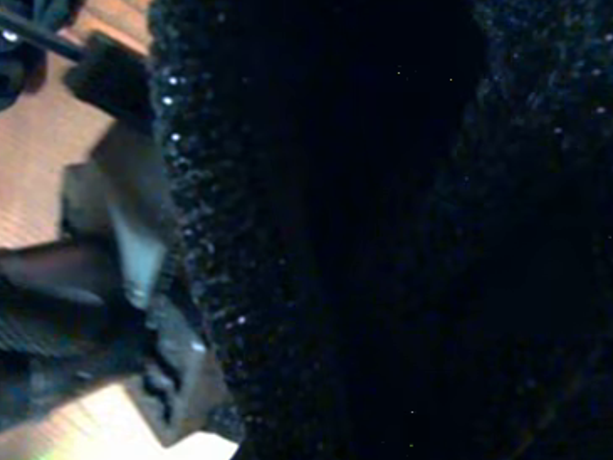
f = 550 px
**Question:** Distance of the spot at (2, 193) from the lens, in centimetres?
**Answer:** Its depth is about 40 cm.

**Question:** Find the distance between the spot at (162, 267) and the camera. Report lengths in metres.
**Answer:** The depth is 0.18 m.

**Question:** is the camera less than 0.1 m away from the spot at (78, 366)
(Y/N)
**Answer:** N

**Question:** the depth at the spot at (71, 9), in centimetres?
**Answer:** Approximately 33 cm.

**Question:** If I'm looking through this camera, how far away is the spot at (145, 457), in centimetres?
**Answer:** The spot at (145, 457) sits about 39 cm away.

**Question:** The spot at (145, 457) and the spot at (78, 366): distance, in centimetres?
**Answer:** roughly 24 cm

